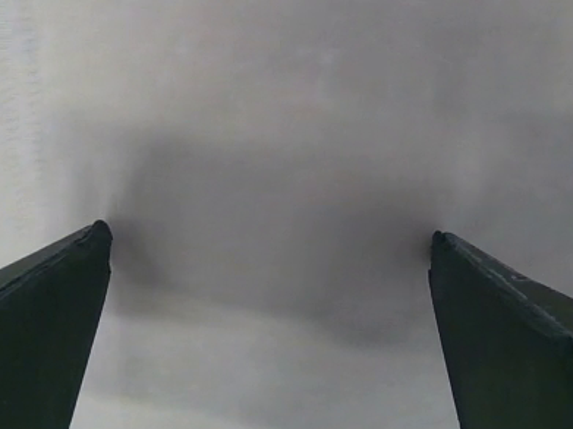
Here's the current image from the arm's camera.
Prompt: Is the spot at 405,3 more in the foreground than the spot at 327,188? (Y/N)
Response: Y.

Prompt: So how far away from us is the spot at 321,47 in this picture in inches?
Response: 5.3 in, roughly.

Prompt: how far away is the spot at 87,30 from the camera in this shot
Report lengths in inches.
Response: Around 5.3 in.

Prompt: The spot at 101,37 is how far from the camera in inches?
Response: Roughly 5.3 in.

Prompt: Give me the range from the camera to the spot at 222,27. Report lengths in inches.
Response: Looks like 5.2 in.

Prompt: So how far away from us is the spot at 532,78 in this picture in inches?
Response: 5.3 in or so.

